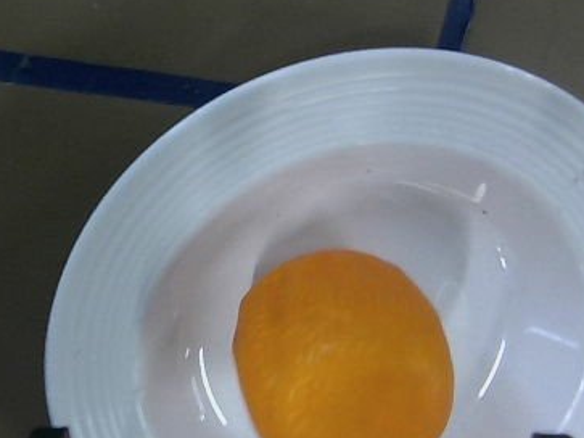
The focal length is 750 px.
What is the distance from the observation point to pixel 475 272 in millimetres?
285

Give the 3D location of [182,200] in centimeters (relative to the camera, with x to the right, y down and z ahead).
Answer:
(-3.4, -0.6, 23.3)

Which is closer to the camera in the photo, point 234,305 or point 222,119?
point 222,119

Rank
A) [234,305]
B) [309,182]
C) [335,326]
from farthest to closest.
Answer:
[234,305] → [309,182] → [335,326]

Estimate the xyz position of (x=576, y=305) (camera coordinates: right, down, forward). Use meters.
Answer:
(0.101, 0.031, 0.279)

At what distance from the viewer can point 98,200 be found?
0.847ft

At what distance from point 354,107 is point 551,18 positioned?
0.282 ft

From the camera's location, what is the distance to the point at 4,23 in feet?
0.759

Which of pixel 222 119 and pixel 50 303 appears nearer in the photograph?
pixel 222 119

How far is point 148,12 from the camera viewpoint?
0.239 metres

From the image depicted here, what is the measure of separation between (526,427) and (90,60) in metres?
0.214

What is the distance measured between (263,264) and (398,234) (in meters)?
0.050

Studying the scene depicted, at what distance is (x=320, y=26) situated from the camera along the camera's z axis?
25.2 centimetres

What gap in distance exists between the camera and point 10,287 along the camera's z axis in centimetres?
26.3

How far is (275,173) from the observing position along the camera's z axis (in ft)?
0.787

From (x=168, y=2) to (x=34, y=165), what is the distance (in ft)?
0.234

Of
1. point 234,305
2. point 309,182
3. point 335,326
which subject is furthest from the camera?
point 234,305

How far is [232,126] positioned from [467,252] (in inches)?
4.19

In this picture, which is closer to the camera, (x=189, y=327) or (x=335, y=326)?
(x=335, y=326)

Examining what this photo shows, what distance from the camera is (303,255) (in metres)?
0.255

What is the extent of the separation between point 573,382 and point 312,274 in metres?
0.117

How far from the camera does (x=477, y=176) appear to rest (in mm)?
255

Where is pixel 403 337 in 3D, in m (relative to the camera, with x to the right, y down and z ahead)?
(0.032, 0.035, 0.223)
